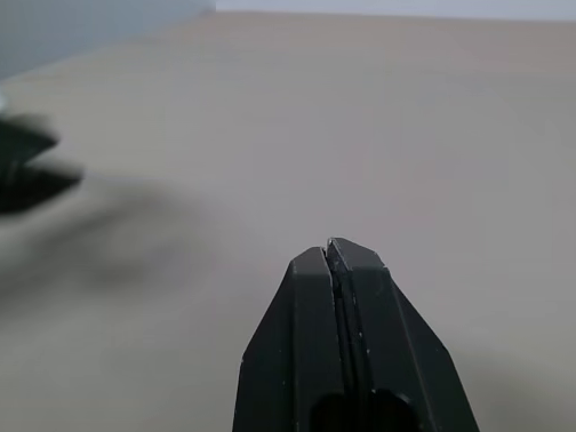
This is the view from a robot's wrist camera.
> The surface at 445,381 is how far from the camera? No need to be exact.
61 mm.
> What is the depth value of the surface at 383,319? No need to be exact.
67 mm.
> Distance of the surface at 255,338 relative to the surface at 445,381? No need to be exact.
27 mm.
